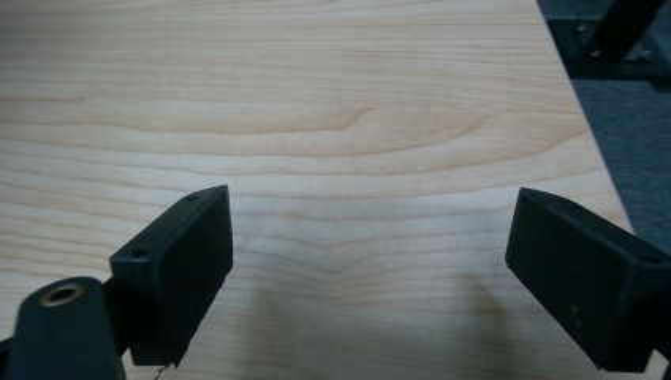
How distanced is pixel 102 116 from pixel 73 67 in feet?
0.15

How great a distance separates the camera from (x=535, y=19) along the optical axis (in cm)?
18.3

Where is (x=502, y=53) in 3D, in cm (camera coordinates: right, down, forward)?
(8.3, -6.8, 16.9)

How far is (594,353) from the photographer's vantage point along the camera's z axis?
6.7 cm

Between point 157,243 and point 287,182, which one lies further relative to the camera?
point 287,182

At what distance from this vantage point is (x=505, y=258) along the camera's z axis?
110mm

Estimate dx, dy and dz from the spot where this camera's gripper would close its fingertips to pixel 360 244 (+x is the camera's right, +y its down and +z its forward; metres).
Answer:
(0.000, 0.012, 0.005)

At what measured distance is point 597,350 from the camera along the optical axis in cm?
6.7

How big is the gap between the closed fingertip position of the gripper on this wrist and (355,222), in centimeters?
1.1

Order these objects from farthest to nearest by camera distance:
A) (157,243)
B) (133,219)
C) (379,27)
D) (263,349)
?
(379,27), (133,219), (263,349), (157,243)

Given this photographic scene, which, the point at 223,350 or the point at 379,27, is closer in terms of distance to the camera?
the point at 223,350

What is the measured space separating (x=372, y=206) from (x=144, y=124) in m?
0.11

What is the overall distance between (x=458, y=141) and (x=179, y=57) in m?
0.14

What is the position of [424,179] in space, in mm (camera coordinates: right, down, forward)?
(34, -4, 131)

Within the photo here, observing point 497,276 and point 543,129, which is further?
point 543,129

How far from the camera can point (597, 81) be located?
1.06 meters

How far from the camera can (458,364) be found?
0.10 metres

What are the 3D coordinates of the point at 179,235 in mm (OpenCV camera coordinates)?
(-31, 9, 68)

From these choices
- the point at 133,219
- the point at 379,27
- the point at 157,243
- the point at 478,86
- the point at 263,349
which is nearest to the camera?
the point at 157,243

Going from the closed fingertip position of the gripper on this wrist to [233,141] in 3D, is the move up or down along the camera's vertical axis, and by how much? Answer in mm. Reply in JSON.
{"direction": "up", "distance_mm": 27}

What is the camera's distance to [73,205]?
0.13 m

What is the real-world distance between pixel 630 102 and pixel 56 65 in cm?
133.2

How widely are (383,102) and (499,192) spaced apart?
0.06m

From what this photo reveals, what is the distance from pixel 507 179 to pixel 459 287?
1.88 inches

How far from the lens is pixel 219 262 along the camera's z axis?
0.277ft

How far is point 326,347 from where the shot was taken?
100mm

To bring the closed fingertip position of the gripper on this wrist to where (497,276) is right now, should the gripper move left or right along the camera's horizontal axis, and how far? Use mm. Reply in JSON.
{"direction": "right", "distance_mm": 43}
